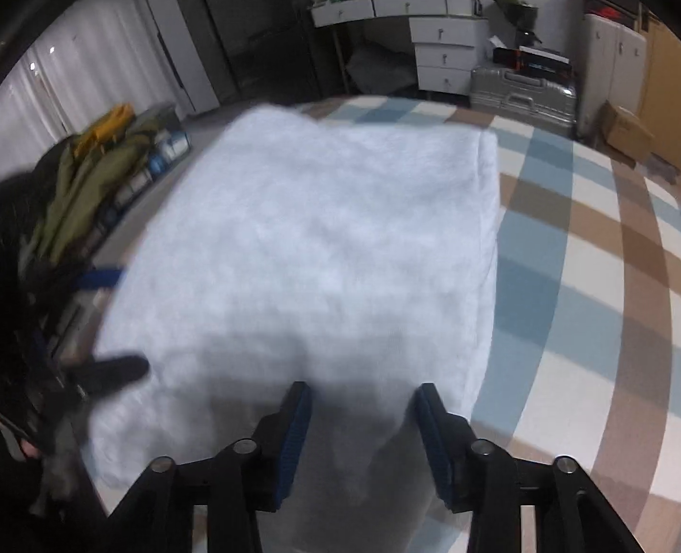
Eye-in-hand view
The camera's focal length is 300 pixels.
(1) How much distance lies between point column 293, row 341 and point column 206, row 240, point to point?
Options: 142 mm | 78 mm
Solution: 78 mm
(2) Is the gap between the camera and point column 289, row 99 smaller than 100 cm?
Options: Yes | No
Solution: No
